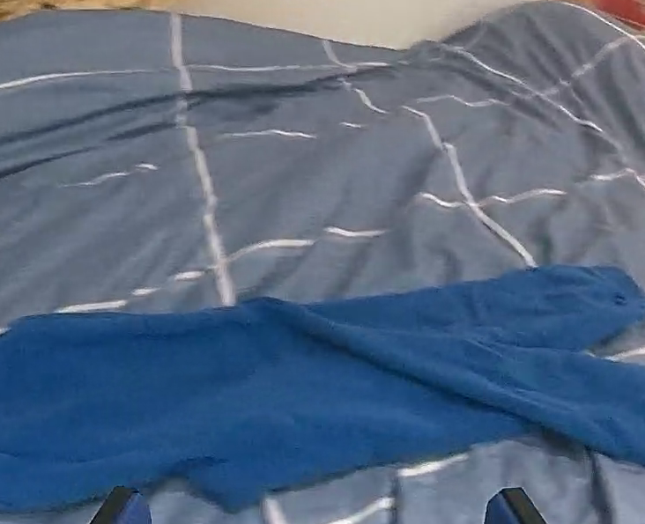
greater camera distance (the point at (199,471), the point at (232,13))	The point at (232,13)
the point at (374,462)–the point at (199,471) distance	112 millimetres
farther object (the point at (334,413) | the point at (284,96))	The point at (284,96)
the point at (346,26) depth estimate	1198 millimetres
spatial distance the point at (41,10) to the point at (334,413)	751 millimetres
